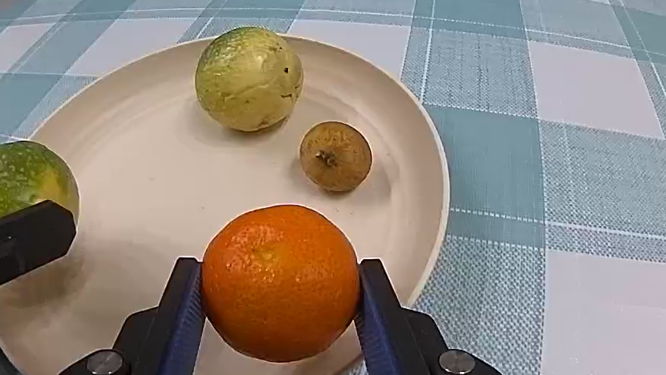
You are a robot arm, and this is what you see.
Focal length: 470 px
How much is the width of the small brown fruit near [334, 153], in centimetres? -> 2.8
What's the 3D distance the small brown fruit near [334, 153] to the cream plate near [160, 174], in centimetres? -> 8.9
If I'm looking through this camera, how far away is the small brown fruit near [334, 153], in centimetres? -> 17.8
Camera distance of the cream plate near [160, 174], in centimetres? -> 22.0
